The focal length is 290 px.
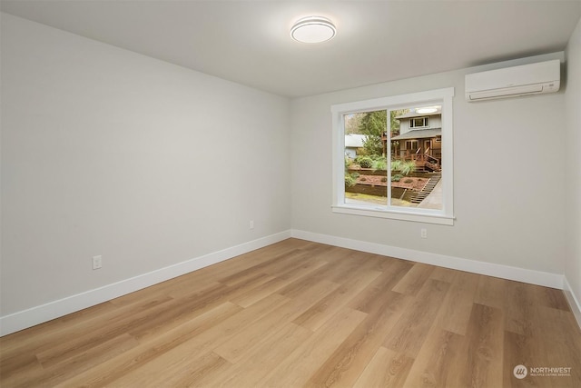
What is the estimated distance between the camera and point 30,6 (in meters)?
2.06

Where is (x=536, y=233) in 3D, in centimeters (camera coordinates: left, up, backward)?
(-261, -42, -304)

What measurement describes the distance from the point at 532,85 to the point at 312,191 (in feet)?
9.90

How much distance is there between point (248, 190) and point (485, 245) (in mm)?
3122

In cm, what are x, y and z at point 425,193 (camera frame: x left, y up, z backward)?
(-184, 1, -391)

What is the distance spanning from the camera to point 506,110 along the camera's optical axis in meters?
3.12

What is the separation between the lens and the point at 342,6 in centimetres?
207

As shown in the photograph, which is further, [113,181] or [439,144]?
[439,144]

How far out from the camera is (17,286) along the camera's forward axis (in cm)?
226

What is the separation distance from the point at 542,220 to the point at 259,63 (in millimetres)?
3470

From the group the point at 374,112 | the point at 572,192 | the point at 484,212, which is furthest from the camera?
the point at 374,112

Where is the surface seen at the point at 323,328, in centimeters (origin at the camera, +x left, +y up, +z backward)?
(-26, -107, -228)

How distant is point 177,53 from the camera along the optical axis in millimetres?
2914

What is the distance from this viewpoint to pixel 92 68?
261 centimetres

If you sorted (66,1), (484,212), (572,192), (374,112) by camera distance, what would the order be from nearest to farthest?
(66,1)
(572,192)
(484,212)
(374,112)

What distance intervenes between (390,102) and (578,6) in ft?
6.50

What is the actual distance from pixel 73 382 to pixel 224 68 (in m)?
3.15

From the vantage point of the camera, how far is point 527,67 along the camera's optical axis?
9.18 ft

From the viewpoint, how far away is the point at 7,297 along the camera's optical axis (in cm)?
222

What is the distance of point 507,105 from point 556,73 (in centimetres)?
47

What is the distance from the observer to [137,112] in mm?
2957

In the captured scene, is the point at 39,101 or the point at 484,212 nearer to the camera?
the point at 39,101

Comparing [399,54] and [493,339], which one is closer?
[493,339]
